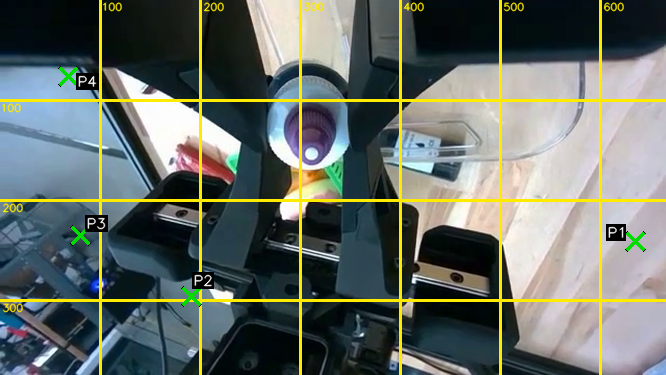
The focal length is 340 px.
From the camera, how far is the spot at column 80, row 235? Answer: Maybe 3.08 m.
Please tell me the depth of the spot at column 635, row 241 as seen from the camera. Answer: 0.31 m, roughly.
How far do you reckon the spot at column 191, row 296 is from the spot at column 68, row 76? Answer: Estimated: 2.10 m.
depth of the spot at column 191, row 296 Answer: That's 3.15 m.
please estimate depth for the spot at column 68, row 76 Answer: 1.79 m or so.
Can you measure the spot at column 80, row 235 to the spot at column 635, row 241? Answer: They're about 3.83 m apart.
